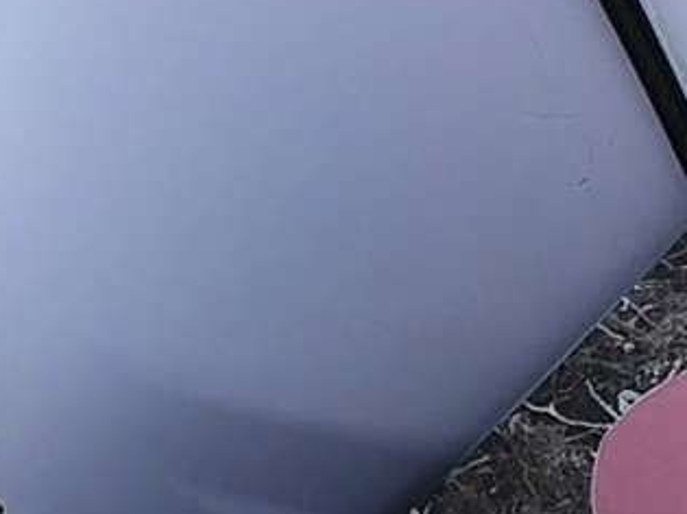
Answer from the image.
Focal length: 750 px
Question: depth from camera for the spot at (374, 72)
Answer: 69.2 cm

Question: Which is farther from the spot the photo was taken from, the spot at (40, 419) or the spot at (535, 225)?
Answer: the spot at (535, 225)

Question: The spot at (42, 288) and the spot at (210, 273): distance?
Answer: 15.0 cm

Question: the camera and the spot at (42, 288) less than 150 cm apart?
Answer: yes

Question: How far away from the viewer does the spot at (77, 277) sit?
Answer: 62.1 cm

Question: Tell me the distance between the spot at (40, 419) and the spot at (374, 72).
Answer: 43.8 cm

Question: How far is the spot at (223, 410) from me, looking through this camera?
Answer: 69.0 cm

